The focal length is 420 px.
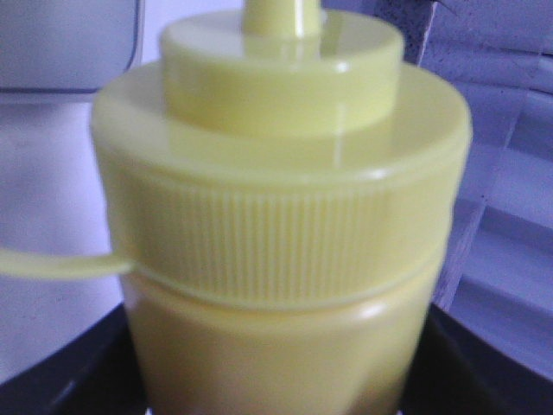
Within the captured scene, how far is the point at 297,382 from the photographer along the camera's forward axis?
0.066m

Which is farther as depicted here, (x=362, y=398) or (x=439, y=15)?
(x=439, y=15)

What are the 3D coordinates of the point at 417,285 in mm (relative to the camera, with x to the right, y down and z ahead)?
(28, 17, 83)

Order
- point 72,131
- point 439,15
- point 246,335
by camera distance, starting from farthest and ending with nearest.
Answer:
1. point 439,15
2. point 72,131
3. point 246,335

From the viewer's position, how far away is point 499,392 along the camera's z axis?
0.210ft

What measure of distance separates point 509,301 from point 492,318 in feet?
0.199

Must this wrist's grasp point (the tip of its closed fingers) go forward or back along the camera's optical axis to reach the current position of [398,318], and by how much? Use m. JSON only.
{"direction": "back", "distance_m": 0.044}

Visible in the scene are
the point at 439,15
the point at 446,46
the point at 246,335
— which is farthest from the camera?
the point at 446,46

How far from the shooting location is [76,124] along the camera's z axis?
0.197 m

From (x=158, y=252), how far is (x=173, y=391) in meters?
0.026

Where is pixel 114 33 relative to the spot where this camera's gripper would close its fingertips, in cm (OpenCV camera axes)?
(-6.2, -9.3, 4.3)

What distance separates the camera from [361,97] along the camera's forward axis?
66 mm

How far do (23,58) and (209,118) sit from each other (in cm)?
10.9

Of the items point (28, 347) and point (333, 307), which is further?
point (28, 347)

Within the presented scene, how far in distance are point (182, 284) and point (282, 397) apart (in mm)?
25

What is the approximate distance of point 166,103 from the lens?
0.068 metres

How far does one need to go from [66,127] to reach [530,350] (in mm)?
973

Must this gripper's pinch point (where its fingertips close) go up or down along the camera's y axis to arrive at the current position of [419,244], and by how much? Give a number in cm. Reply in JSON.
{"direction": "up", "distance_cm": 2.4}

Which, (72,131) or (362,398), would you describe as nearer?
(362,398)

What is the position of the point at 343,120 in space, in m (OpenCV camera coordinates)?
(0.010, -0.011, 0.064)

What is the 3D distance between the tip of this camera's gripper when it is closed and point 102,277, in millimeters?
158

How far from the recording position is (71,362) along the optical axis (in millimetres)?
70

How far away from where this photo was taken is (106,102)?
68 millimetres

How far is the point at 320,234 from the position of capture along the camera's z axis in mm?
56

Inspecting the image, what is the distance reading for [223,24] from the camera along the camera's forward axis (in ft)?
0.231

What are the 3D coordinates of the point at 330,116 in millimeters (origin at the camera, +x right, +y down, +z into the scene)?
(8, -12, 62)

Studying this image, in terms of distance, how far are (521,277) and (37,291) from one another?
90.2 cm
